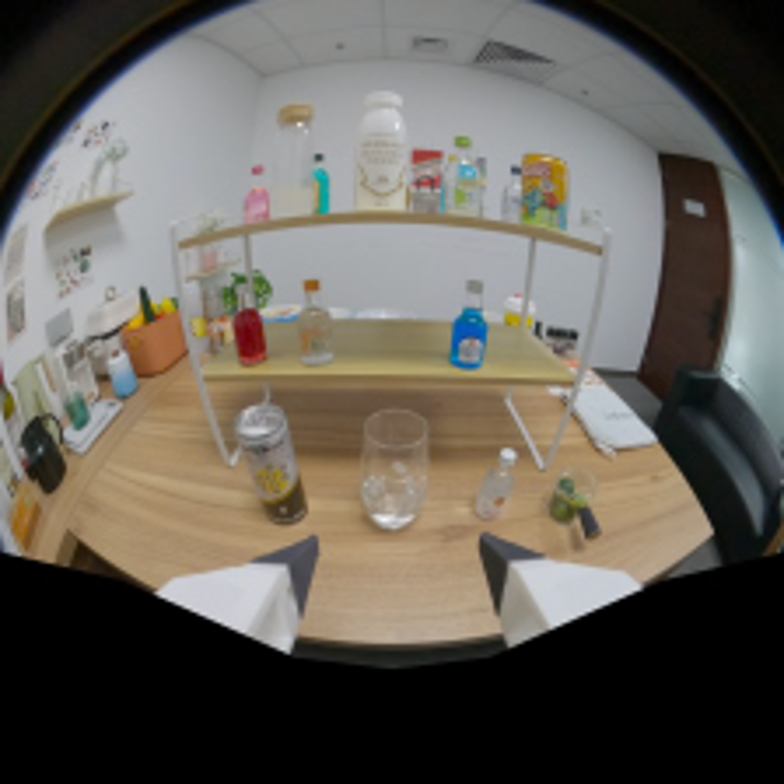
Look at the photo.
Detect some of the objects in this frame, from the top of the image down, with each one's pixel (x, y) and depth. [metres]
- small clear bottle: [320, 169], 0.316 m
- glass jar with cork lid: [292, 173], 0.231 m
- white bottle: [379, 180], 0.236 m
- small clear bottle: [512, 197], 0.323 m
- small clear bottle: [211, 299], 0.681 m
- small clear bottle: [313, 323], 0.318 m
- blue bottle: [470, 327], 0.320 m
- red bottle: [250, 341], 0.331 m
- wooden two-tier shelf: [369, 351], 0.381 m
- clear drinking glass: [393, 467], 0.274 m
- white bottle: [498, 484], 0.318 m
- glass with green limes: [572, 491], 0.324 m

